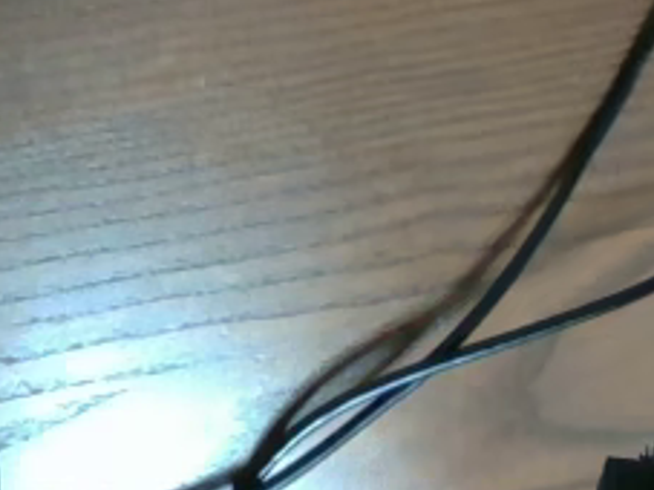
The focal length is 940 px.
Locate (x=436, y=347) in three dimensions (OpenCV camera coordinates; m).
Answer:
(0.033, 0.030, 0.289)

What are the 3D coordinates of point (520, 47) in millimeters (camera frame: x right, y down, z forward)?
(57, -59, 276)

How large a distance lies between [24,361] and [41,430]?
2.0cm

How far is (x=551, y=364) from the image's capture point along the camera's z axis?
306 millimetres

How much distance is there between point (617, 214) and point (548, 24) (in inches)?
2.62

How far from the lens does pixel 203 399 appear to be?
0.266m

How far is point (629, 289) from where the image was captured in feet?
1.015

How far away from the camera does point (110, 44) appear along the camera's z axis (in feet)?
0.770

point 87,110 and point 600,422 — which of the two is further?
point 600,422

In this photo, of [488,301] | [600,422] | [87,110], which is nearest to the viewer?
[87,110]

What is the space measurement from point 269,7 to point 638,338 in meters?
0.166

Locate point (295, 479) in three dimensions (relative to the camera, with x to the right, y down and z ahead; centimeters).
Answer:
(-1.0, 6.8, 28.2)

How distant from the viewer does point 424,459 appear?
29.7 centimetres

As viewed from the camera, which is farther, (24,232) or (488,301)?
(488,301)

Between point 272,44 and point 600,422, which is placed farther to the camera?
point 600,422

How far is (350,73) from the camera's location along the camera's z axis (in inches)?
10.20

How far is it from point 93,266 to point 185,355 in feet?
0.120

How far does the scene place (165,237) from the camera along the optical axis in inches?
9.90

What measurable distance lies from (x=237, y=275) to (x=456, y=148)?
74mm

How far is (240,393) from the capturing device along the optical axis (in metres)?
0.270

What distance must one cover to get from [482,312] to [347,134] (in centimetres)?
7.3

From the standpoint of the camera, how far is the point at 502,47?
0.898 ft

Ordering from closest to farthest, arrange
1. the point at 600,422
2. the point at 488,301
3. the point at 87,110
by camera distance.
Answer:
the point at 87,110
the point at 488,301
the point at 600,422
